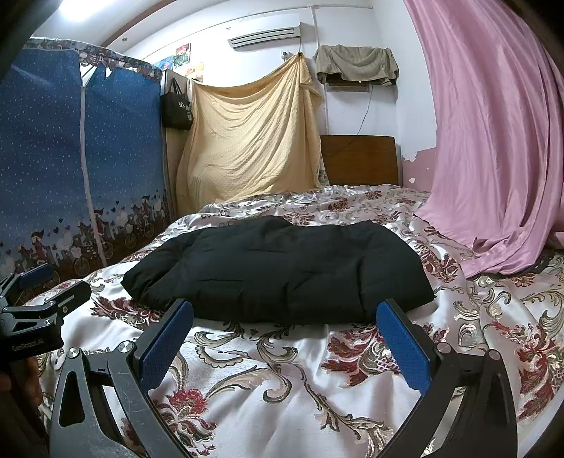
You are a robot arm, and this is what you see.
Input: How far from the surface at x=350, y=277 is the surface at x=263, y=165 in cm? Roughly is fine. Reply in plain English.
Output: approx 145 centimeters
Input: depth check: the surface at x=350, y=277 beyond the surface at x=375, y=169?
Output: no
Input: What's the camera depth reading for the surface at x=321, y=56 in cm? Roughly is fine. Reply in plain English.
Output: It's 150 centimeters away.
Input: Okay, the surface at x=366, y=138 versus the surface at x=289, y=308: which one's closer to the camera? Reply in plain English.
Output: The surface at x=289, y=308 is nearer the lens.
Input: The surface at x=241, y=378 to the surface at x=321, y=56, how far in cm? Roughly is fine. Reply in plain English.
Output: Just about 232 centimeters.
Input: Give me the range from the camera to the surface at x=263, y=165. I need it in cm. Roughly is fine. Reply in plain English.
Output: I'd estimate 158 centimeters.
